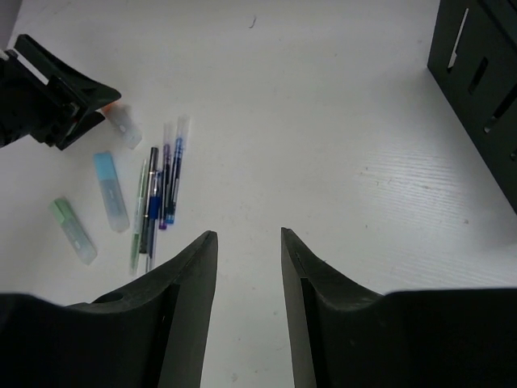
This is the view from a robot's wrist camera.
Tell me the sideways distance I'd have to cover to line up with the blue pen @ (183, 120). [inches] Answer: 3.7 in to the left
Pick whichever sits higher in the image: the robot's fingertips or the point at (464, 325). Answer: the robot's fingertips
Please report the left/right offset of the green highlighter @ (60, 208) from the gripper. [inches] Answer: 11.3 in to the left
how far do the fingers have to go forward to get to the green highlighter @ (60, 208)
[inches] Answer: about 8.1 in
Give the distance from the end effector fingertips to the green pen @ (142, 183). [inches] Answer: about 12.6 in
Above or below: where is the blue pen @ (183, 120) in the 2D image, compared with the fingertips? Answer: above
